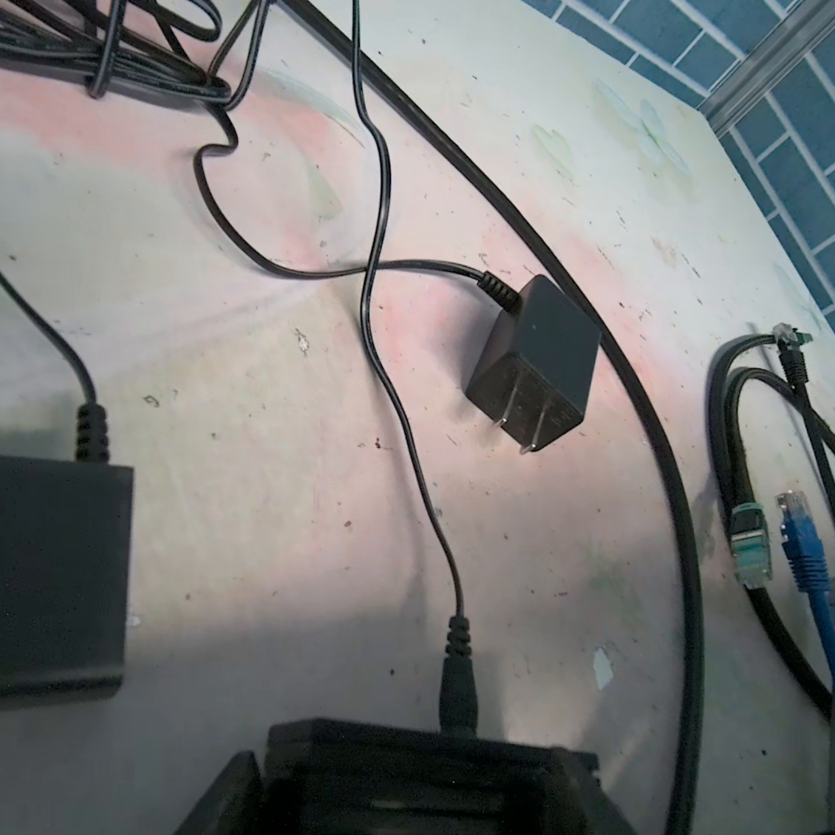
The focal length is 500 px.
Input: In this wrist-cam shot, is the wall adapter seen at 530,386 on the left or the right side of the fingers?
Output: Going by the photo, right.
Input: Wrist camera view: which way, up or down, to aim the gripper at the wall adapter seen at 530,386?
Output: The gripper should go up.
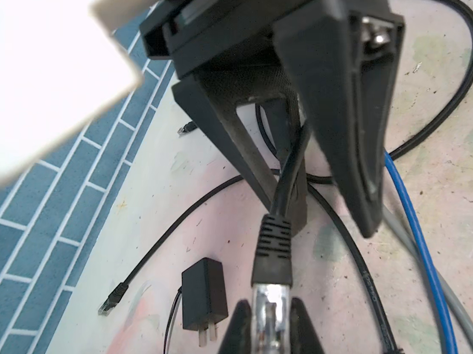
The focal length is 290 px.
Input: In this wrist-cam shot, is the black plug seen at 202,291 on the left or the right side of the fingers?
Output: Going by the photo, left.
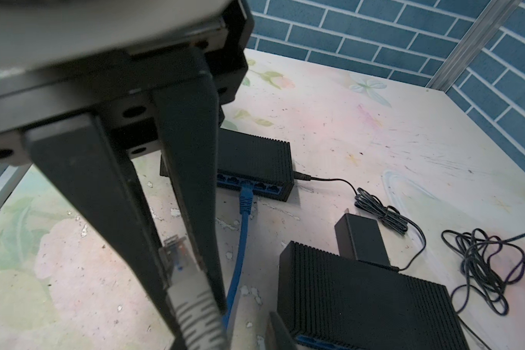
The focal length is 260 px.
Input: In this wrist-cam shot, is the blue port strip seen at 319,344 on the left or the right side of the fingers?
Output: Going by the photo, right.
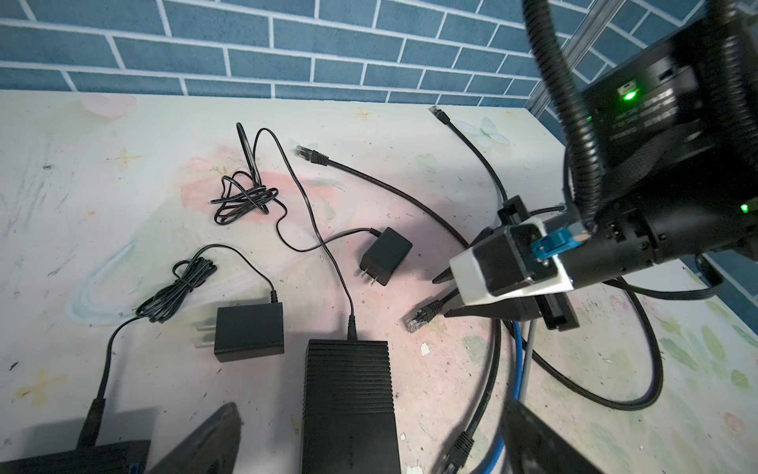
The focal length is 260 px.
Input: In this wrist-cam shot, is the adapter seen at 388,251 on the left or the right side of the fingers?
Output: Going by the photo, right.
